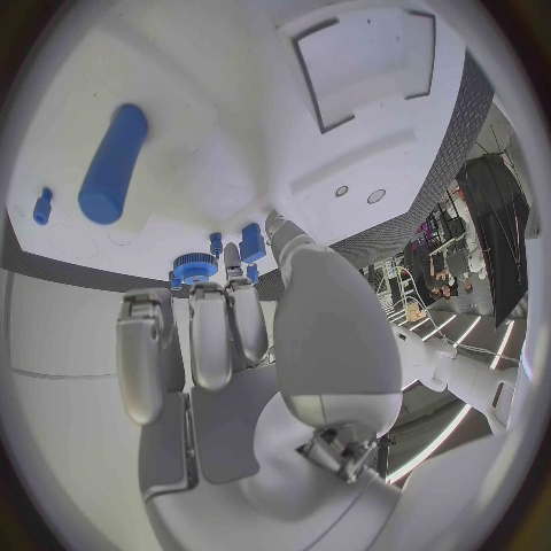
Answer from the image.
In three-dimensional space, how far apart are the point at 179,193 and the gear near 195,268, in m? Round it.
0.10

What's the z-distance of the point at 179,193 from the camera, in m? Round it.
0.10

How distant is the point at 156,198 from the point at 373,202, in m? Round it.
0.21

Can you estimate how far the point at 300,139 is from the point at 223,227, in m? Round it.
0.10

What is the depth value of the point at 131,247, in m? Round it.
0.13

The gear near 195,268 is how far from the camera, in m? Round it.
0.19

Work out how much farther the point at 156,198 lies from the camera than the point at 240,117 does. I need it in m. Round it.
0.02

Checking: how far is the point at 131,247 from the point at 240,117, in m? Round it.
0.15

